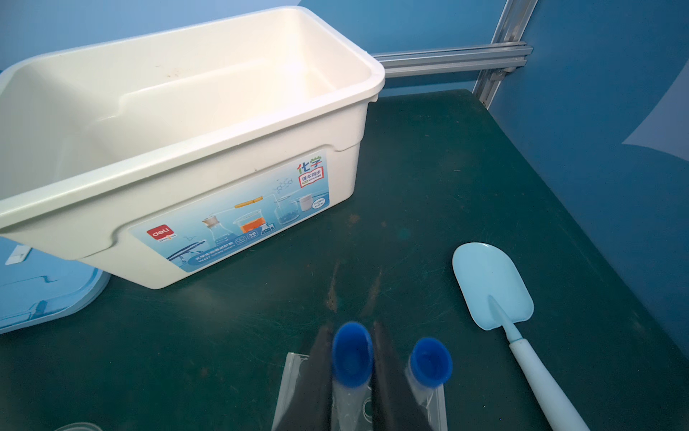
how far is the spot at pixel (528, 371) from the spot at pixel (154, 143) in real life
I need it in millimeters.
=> Estimated: 506 millimeters.
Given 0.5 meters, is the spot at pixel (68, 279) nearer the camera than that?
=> Yep
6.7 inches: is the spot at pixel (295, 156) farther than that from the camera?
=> Yep
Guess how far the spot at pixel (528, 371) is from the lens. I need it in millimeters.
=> Close to 222 millimeters.
